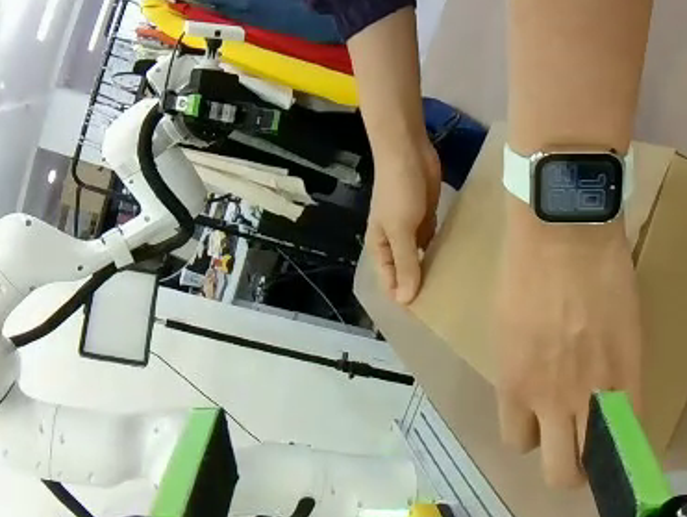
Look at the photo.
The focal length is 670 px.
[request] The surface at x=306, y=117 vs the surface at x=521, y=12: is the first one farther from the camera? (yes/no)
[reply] yes
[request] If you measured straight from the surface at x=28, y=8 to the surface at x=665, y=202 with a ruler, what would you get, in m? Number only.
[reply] 5.059
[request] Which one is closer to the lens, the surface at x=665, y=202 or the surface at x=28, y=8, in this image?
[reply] surface at x=665, y=202
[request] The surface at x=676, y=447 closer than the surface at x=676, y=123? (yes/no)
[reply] yes
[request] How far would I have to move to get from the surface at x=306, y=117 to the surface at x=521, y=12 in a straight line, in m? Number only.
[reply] 1.733
